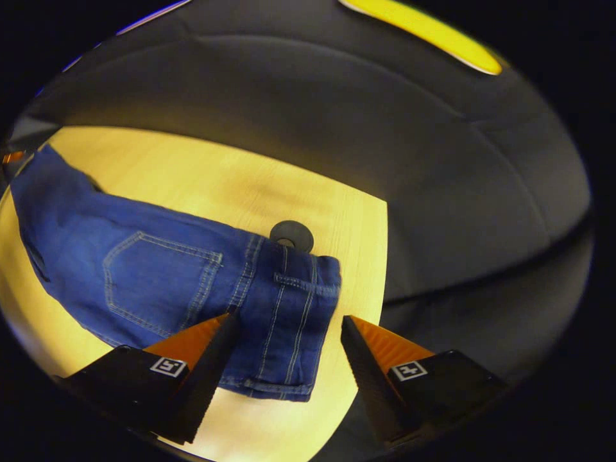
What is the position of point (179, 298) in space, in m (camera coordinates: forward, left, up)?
(0.177, 0.135, -0.082)

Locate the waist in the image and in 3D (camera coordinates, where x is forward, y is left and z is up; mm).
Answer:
(297,308), at (216, 10, -98)

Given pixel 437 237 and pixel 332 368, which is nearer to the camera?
pixel 332 368

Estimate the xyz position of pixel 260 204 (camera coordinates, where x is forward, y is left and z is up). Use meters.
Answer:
(0.281, 0.067, 0.043)

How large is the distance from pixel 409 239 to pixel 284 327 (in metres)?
0.299

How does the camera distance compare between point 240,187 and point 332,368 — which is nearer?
point 332,368

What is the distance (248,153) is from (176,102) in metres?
0.166

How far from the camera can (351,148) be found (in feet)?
0.897

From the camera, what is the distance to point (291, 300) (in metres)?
0.217

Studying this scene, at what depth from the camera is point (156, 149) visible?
0.872 ft

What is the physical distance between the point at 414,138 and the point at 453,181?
4.39 inches

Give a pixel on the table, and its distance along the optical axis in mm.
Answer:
[191, 176], 265 mm

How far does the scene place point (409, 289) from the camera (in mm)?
395

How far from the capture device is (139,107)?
199 millimetres

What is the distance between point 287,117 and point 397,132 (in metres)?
0.147

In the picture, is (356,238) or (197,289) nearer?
(197,289)

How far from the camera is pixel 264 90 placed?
19.5cm

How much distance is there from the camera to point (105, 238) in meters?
0.167

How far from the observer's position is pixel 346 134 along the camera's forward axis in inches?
9.84
